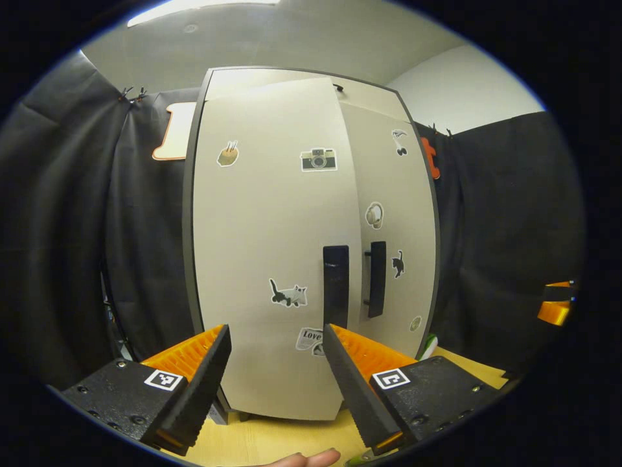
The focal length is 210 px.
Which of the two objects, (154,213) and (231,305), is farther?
(154,213)

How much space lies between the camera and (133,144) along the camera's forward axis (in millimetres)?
462

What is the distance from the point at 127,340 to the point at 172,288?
31.7 cm

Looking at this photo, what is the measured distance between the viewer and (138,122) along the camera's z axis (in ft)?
1.52

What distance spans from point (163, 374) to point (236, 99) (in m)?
0.42

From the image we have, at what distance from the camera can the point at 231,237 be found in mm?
259

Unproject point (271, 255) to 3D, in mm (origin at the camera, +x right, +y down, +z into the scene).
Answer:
(-50, 32, 256)

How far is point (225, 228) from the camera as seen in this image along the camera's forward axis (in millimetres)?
260

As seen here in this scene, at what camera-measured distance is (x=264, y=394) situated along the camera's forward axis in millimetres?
244

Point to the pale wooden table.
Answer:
(265, 440)

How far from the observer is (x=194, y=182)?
268mm

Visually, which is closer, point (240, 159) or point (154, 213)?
point (240, 159)

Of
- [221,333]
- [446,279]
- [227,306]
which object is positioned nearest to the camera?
[221,333]

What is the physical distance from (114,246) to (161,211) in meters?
0.21

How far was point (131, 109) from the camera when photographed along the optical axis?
1.439ft

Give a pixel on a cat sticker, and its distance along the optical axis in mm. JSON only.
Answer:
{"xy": [289, 295], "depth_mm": 252}

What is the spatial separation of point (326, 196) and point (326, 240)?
62 millimetres

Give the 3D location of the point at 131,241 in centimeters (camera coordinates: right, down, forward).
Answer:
(-56.0, 2.6, 47.1)

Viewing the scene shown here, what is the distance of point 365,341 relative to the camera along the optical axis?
0.382 feet
